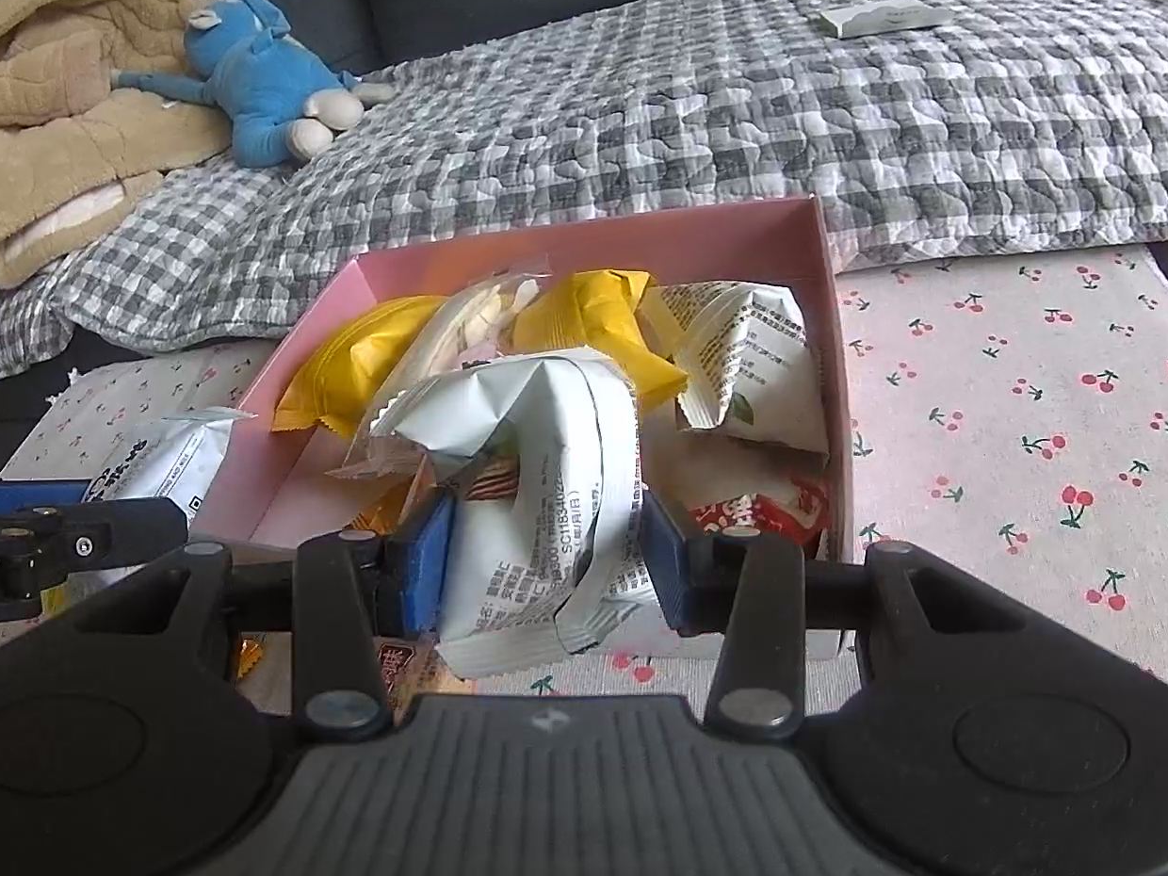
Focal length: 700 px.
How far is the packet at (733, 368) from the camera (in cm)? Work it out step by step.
True size ~ 5.6 cm
Endpoints: (721, 281), (743, 438)
Size in the image = sqrt((743 - 721)**2 + (438 - 281)**2) = 159 px
Distance from the camera = focal length * true size / size in the image = 700 * 5.6 / 159 = 24.7 cm
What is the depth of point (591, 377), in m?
0.131
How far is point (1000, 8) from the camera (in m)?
0.385
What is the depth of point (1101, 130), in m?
0.267
